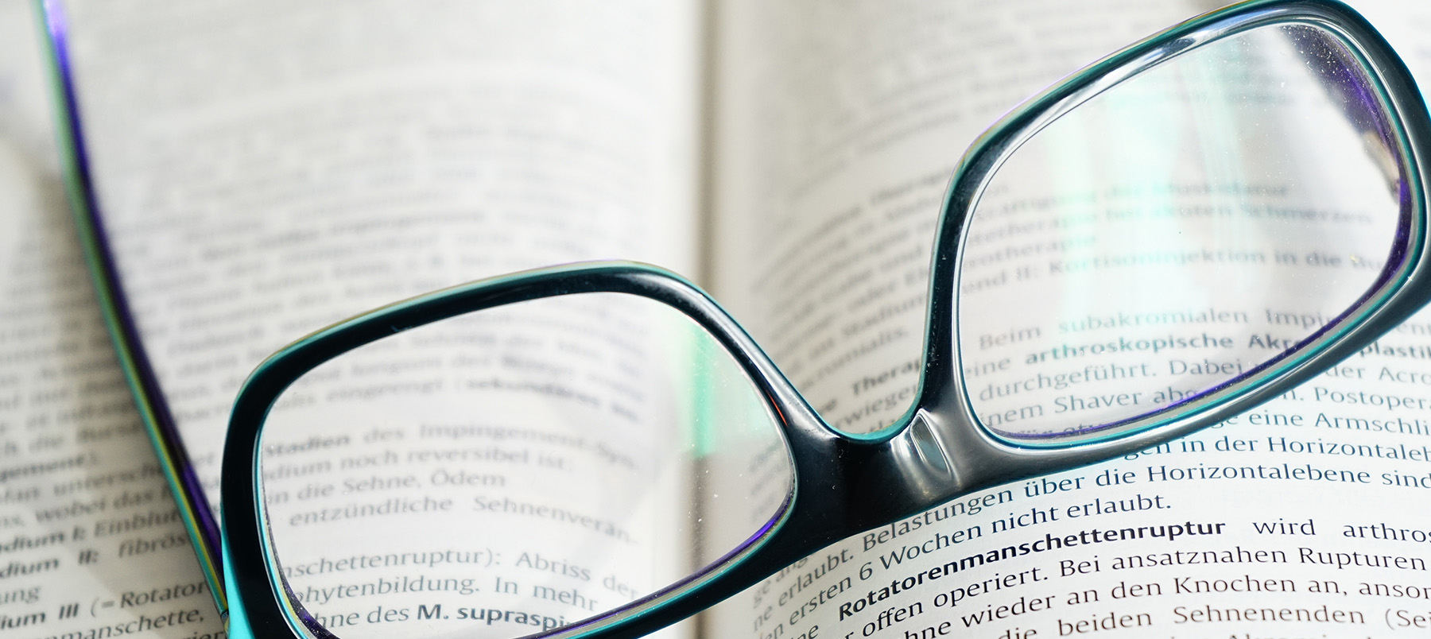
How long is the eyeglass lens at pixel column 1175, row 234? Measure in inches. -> 2.0 inches
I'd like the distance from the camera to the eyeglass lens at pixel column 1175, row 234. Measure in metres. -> 0.129 metres
